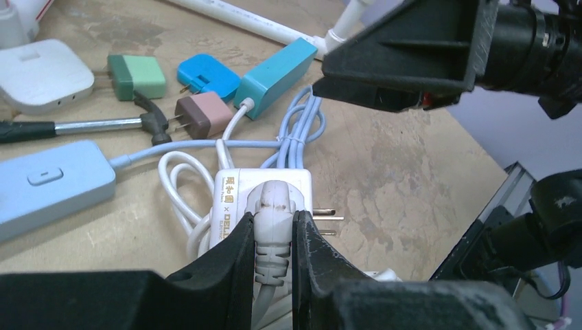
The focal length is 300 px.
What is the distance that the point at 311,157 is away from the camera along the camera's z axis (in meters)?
0.36

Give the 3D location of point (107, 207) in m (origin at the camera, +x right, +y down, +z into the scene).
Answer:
(-0.148, 0.032, 0.230)

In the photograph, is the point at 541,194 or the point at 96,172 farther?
the point at 541,194

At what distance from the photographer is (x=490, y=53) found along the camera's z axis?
192 millimetres

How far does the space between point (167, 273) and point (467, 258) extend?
34.4 cm

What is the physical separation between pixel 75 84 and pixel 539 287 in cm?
58.5

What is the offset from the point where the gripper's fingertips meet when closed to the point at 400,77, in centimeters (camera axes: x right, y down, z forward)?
(6.8, -7.6, 2.1)

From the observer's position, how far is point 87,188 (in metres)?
0.21

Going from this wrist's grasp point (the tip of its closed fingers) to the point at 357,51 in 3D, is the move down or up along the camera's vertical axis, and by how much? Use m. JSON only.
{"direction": "up", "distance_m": 0.092}

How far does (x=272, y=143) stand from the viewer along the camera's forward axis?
1.037 feet

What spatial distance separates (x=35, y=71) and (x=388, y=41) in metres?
0.28

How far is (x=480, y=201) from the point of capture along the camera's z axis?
47.2cm

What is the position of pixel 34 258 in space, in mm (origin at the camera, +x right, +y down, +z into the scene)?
(-173, 60, 194)

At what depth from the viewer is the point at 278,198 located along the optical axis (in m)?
0.14

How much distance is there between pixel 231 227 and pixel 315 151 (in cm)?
22.5

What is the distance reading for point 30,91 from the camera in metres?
0.24

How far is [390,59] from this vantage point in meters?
0.17

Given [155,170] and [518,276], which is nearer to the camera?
[155,170]

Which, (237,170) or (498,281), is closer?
(237,170)

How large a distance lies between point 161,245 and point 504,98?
25.97 inches

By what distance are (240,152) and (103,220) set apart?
0.14 metres

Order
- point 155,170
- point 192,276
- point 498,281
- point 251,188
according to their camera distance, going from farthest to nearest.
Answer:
point 498,281, point 155,170, point 251,188, point 192,276

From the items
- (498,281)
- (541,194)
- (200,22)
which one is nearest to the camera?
(541,194)

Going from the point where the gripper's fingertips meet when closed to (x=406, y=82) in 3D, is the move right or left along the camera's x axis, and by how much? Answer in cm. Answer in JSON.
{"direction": "right", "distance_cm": 7.2}

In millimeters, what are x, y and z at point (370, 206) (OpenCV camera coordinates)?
(91, 47, 358)

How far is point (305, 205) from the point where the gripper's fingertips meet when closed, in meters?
0.02

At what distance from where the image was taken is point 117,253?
0.21 m
